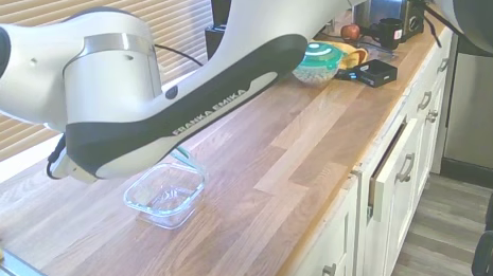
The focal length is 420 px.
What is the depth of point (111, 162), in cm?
39.0
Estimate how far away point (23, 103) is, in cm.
41.4
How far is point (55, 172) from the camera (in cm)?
55.3
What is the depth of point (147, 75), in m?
0.43
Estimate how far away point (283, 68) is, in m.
0.36
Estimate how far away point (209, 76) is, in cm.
36.4
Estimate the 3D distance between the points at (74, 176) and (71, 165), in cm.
2.3
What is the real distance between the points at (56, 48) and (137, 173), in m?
0.15
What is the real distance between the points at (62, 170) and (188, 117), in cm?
28.2
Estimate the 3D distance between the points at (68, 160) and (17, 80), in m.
0.18
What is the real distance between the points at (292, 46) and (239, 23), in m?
0.05
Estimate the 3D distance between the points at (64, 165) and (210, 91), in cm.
30.2
